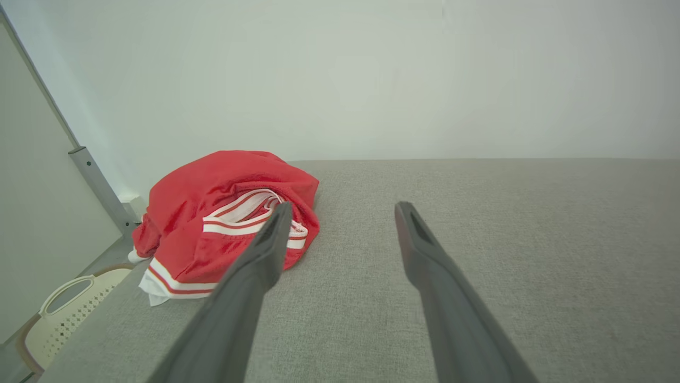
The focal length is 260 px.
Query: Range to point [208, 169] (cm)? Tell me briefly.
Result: In this image, the depth of point [208, 169] is roughly 30.0 cm.
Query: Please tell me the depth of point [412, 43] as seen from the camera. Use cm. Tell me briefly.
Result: The distance from the camera to point [412, 43] is 54.3 cm.
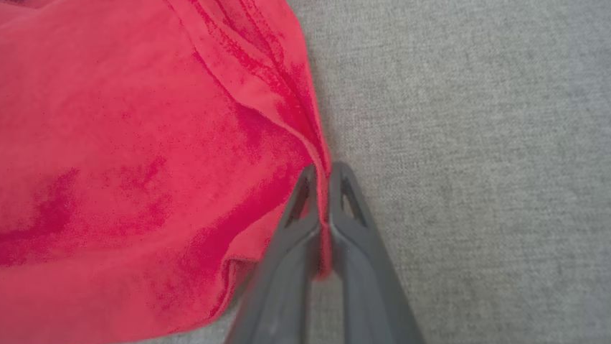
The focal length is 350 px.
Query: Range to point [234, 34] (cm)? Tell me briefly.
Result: In this image, the depth of point [234, 34] is roughly 15.5 cm.
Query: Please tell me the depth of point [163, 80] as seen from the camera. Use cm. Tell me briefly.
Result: The distance from the camera to point [163, 80] is 15.7 cm.
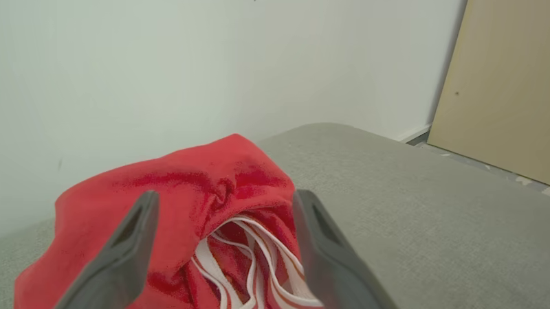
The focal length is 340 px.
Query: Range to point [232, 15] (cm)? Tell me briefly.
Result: In this image, the depth of point [232, 15] is roughly 62.6 cm.
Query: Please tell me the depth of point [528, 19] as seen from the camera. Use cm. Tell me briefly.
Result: The distance from the camera to point [528, 19] is 108.0 cm.
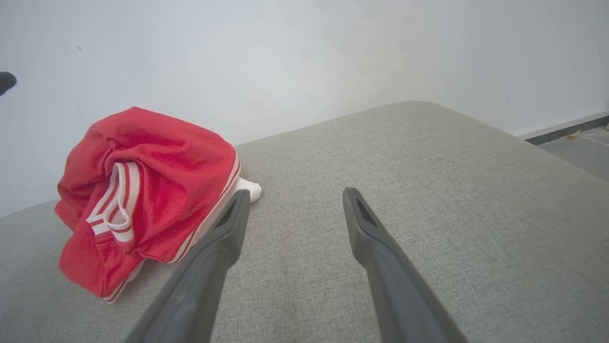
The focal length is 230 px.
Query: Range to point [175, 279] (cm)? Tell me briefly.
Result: In this image, the depth of point [175, 279] is roughly 6.5 cm.
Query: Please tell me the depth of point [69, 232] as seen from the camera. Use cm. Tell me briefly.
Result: The distance from the camera to point [69, 232] is 31.2 cm.
